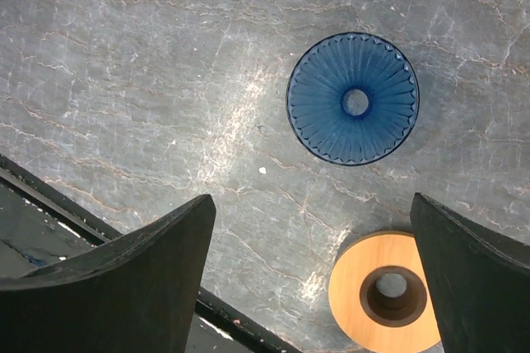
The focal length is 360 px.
the blue ribbed cone at (353, 99) - width: 94 millimeters
